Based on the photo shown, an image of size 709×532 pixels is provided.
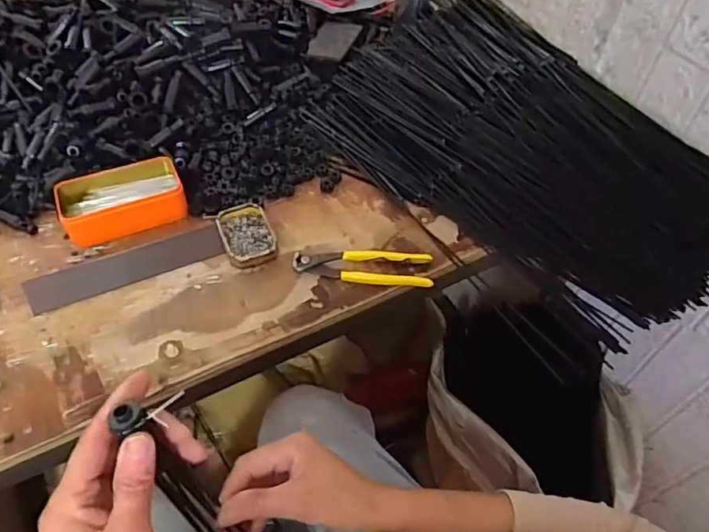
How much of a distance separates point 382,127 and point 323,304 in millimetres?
291

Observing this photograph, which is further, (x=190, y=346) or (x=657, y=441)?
(x=657, y=441)

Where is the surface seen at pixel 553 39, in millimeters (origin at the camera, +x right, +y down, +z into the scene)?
(274, -312, 727)

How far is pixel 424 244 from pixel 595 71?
32.0 centimetres

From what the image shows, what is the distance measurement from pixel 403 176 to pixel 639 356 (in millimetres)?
462

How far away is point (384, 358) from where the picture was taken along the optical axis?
1.217 m

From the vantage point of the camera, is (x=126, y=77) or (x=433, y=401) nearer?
(x=126, y=77)

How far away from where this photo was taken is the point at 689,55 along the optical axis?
1.853 feet

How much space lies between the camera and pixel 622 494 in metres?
0.758

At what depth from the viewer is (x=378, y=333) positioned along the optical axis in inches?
46.62

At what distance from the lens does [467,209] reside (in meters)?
0.679

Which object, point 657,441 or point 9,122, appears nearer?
point 9,122

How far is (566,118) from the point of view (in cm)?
65.1

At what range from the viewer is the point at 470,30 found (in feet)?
2.541

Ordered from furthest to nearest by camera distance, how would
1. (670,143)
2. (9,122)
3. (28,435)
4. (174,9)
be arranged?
1. (174,9)
2. (9,122)
3. (670,143)
4. (28,435)

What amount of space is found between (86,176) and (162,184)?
88 millimetres

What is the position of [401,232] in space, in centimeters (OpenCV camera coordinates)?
(6.1, -4.3, 67.7)

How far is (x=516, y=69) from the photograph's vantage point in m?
0.705

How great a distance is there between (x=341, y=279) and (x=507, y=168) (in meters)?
0.255

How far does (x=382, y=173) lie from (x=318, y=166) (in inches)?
3.54

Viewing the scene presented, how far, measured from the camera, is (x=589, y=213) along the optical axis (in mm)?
616

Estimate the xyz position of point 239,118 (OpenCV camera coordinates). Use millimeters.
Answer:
(-166, -213, 777)

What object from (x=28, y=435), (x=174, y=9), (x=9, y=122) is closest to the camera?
(x=28, y=435)
